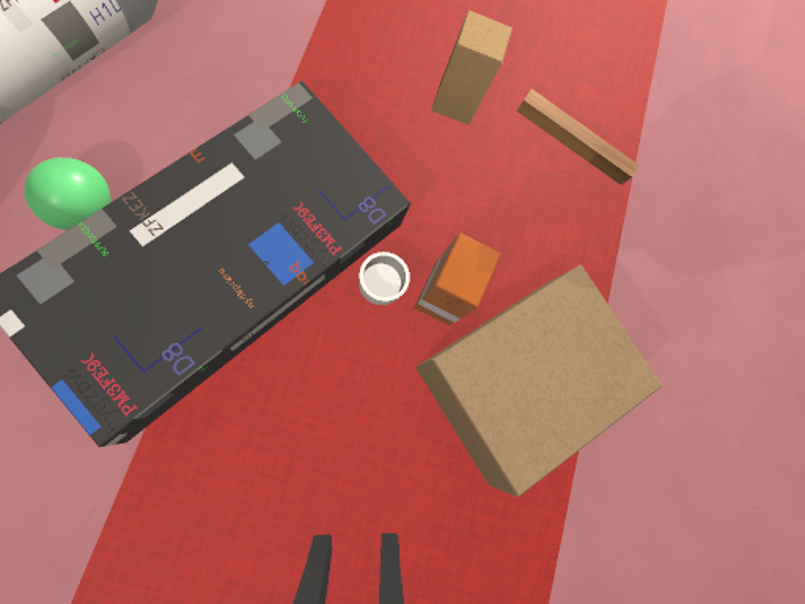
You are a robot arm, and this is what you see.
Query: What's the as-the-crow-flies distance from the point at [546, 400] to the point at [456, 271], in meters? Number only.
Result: 0.086
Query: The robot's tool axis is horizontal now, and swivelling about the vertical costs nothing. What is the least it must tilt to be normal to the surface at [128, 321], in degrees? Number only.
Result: 90
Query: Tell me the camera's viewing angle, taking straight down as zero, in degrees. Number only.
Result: 16
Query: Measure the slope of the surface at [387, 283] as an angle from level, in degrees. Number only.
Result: 0
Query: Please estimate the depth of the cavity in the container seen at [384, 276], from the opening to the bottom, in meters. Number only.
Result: 0.015
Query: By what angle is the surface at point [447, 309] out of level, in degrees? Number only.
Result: 90
